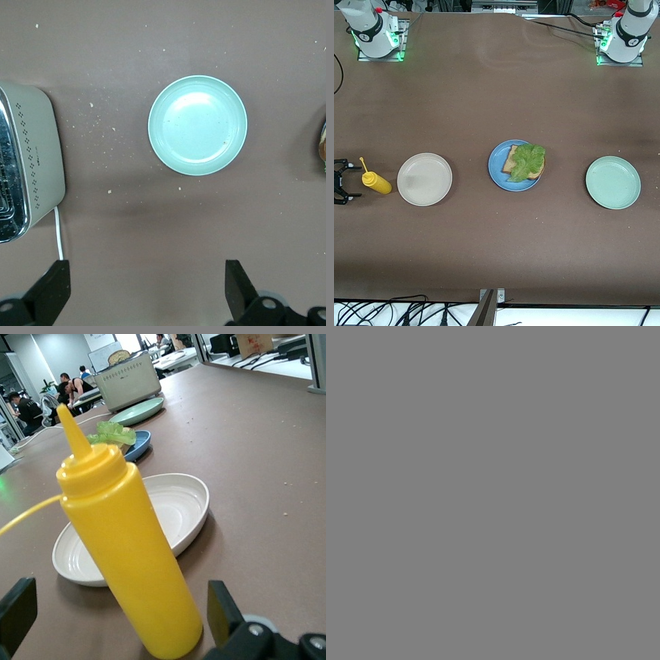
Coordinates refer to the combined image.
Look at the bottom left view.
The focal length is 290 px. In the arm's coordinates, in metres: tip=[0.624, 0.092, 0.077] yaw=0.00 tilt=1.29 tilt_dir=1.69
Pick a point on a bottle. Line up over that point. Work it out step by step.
Bottle: pixel (127, 546)
Going straight down, the gripper lands at: (124, 585)
Offset right in the image ≈ 0.011 m
Offset up in the image ≈ 0.005 m
Image right, in the arm's axes = (cos(yaw), sin(yaw)) = (cos(0.00), sin(0.00)) = (1.000, 0.000)
Image up, in the arm's axes = (-sin(yaw), cos(yaw)) = (0.000, 1.000)
Move = offset right * image right + offset up * image up = 0.011 * (1.000, 0.000) + 0.005 * (0.000, 1.000) = (0.011, 0.005) m
Target = tip + move = (0.624, 0.092) + (0.011, 0.005) = (0.635, 0.097) m
Distance to move = sqrt(0.011^2 + 0.005^2) = 0.012 m
Lined up before the move (within 0.02 m)? 0.012 < 0.02, so yes
